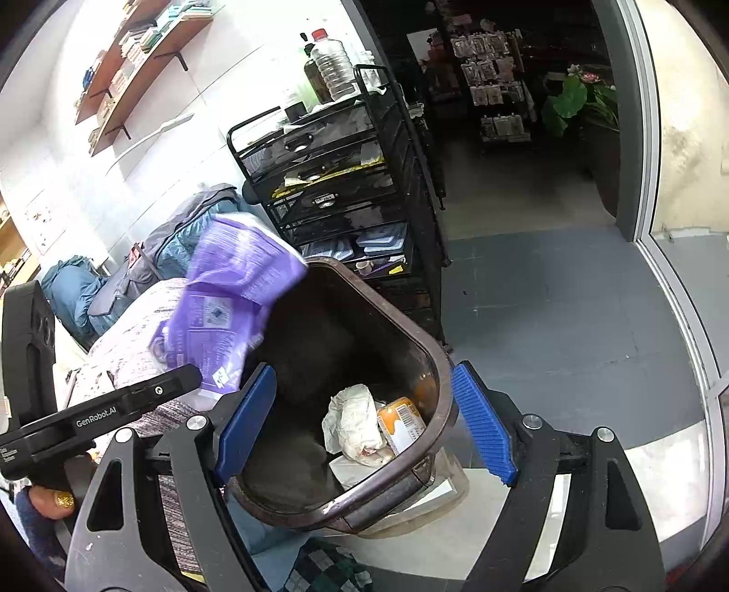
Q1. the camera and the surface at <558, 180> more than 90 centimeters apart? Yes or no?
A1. Yes.

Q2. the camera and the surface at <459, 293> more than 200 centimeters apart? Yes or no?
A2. No.

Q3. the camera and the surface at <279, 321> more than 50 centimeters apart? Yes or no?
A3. No.

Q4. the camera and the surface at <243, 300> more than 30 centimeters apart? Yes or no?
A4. No.

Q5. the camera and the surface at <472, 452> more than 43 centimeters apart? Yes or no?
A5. Yes.

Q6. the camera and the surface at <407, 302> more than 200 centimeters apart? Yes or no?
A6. No.

